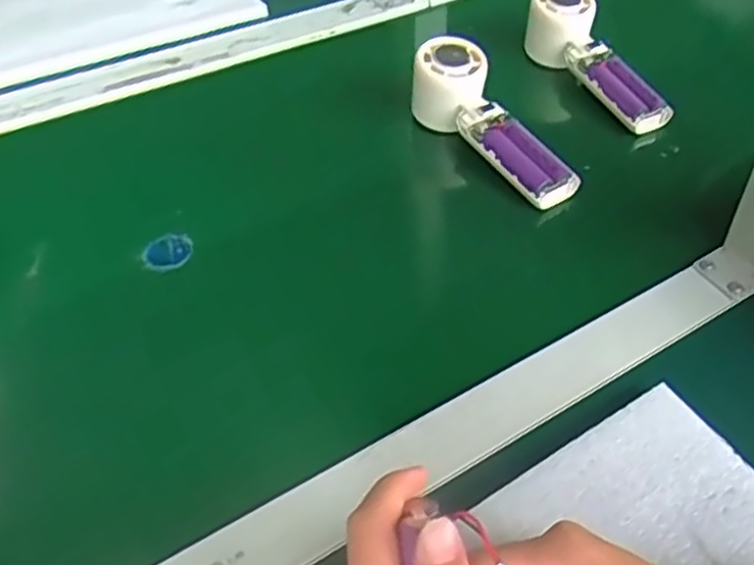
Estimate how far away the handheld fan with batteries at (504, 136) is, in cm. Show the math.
Edge pixels: (421, 44), (547, 209)
Physical size ≈ 15.8 cm
Apparent size = √((547 − 421)² + (209 − 44)²) = 208 px
Focal length ≈ 760 px
Distance from the camera = focal length × physical size ÷ apparent size = 760 × 15.8 ÷ 208 = 57.7 cm
